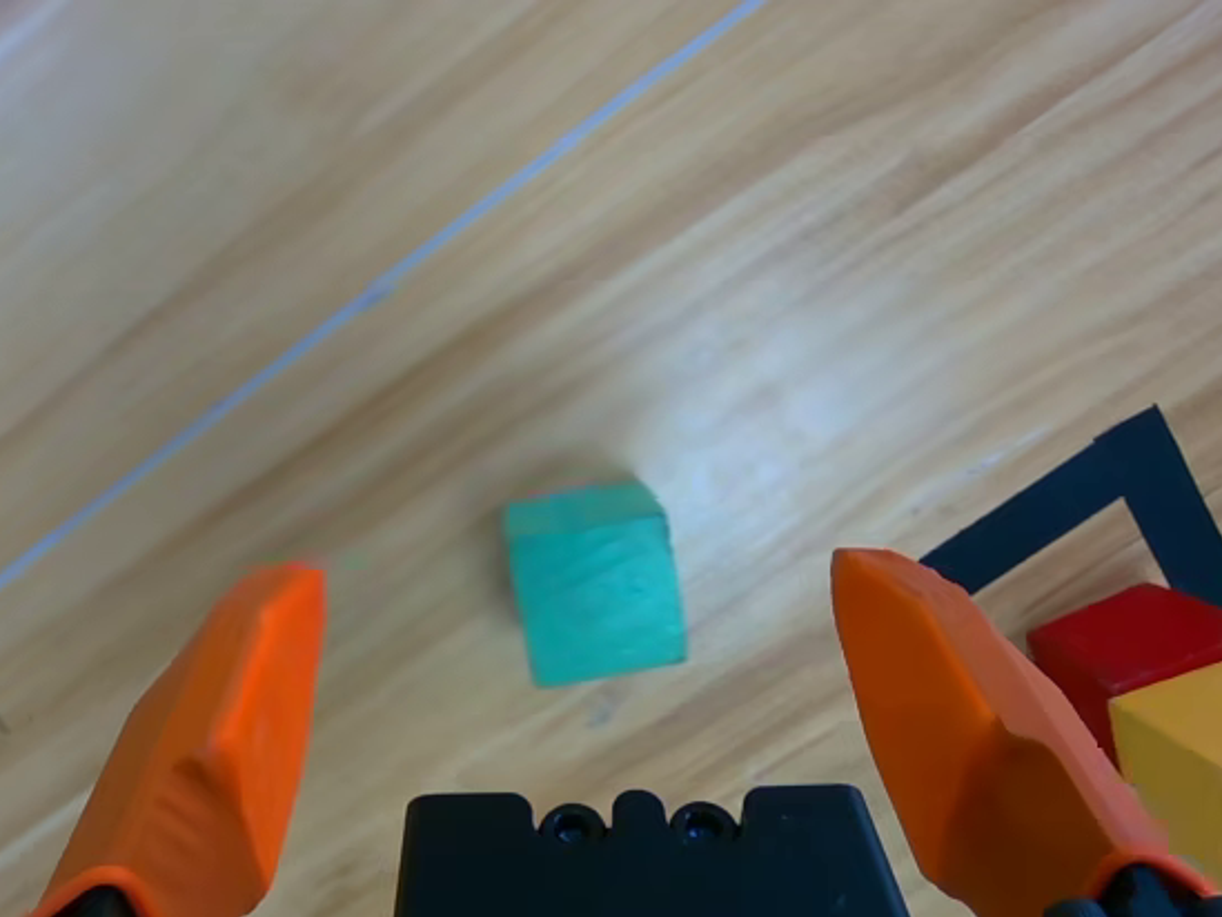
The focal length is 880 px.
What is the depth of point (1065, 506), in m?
0.26
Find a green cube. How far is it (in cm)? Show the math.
Position in the image: (590, 584)
Opposite edges: (577, 490), (614, 676)
Size in the image = √((614 − 577)² + (676 − 490)²) = 190 px
True size ≈ 5.1 cm
Distance = focal length × true size / size in the image = 880 × 5.1 / 190 = 23.6 cm
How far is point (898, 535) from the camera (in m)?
0.26
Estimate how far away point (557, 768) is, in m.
0.28
